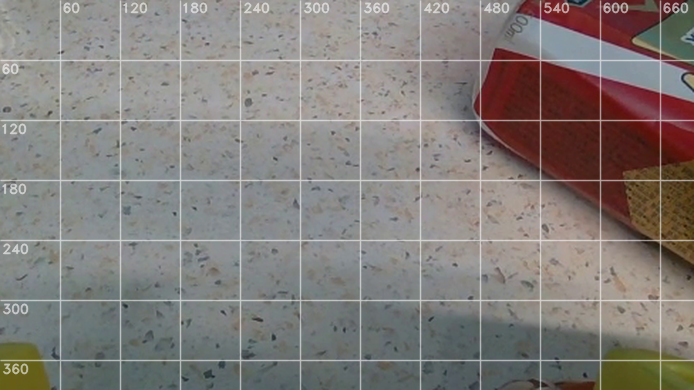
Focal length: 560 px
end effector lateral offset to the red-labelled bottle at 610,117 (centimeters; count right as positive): +8.9
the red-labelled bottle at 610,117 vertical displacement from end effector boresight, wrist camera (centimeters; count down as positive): -1.1
